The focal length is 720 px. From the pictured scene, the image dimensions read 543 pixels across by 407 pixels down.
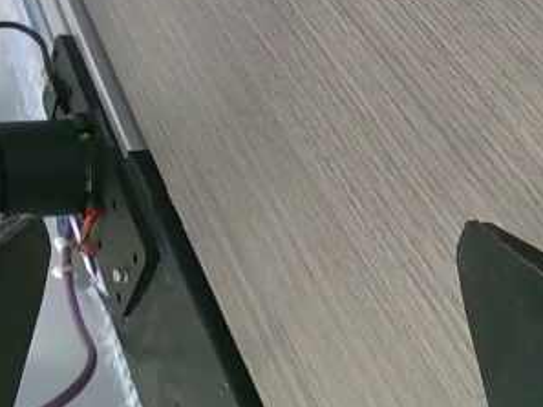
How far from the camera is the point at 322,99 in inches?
10.39

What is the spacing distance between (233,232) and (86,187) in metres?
0.149

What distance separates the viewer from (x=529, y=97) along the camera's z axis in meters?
0.189

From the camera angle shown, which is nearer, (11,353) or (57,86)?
(11,353)

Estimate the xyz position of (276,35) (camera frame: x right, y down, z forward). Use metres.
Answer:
(0.002, -0.068, 0.285)

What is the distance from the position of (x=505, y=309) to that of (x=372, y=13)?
14.1 centimetres

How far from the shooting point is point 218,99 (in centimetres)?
32.9

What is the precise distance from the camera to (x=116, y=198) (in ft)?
1.384

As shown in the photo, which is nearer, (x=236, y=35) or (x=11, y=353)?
(x=11, y=353)

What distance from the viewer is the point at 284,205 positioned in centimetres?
29.3

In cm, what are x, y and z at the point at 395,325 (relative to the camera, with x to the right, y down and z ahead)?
(4.1, 4.1, 24.4)

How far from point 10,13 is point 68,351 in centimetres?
29.7

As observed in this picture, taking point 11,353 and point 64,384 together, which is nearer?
point 11,353

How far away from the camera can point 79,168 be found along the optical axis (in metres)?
0.437

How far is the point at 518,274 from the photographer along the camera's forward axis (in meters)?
0.116

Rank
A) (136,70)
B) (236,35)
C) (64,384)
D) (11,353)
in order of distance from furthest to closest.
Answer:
(64,384) → (136,70) → (236,35) → (11,353)

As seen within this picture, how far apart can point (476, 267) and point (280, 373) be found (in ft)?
0.606

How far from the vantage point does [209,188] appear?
345 mm

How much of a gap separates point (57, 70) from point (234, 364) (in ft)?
0.869

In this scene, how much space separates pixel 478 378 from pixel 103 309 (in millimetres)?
317

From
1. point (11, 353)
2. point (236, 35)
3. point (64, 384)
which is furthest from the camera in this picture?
point (64, 384)

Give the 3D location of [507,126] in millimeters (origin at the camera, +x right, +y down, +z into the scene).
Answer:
(65, -21, 196)

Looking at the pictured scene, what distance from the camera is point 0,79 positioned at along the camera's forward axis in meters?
0.669
